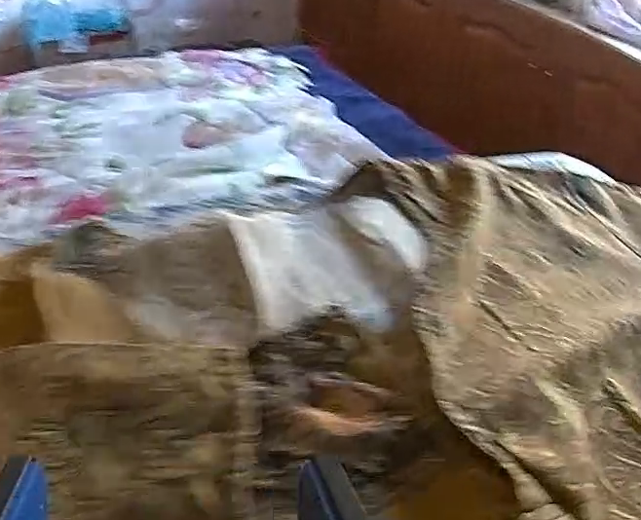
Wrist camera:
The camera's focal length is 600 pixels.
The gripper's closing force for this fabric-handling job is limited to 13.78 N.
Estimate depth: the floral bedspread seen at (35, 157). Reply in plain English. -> Along the camera's viewing axis, the floral bedspread seen at (35, 157) is 35.5 inches out.
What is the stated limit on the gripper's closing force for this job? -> The closing force is limited to 13.78 N.
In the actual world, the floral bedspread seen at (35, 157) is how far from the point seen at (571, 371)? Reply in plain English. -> Between the floral bedspread seen at (35, 157) and the point seen at (571, 371), the distance is 35.4 inches.
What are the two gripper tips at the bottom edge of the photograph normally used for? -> They are normally used for grasping and holding objects.
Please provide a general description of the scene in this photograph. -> The photograph shows a rumpled spread of brownish-gold fabric in the foreground, with some white material visible among its folds. Behind it lie a white cloth with a colourful floral pattern and an area of dark blue fabric, bordered by a reddish-brown surface. Two blue and black gripper tips are visible at the bottom edge.
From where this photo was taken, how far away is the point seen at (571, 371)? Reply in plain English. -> From the lens, the point seen at (571, 371) is about 9.8 inches away.
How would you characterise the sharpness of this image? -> The image is noticeably blurred, and much of the fine detail is smeared.
